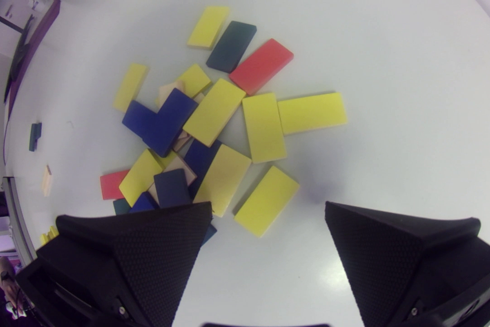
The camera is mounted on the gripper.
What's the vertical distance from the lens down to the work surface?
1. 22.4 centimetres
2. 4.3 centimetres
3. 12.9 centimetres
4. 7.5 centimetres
3
